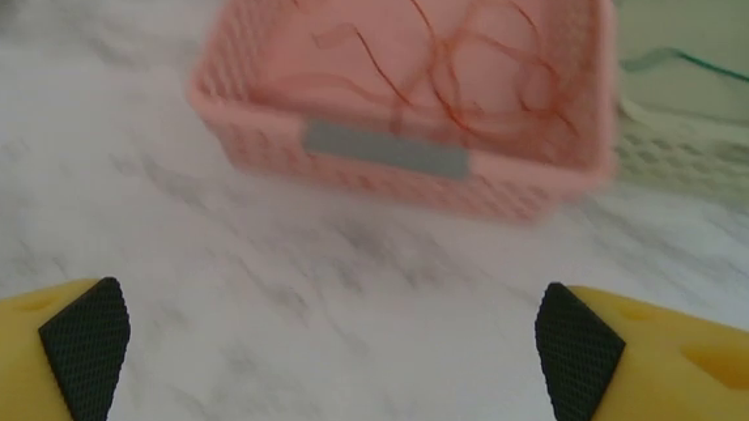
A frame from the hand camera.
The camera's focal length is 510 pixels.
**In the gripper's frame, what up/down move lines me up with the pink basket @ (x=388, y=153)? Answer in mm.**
Down by 45 millimetres.

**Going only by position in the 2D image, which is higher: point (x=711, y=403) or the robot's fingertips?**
The robot's fingertips.

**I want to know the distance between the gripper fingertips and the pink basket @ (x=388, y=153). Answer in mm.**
150 millimetres.

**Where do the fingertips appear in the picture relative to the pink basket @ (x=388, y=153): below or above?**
Below.

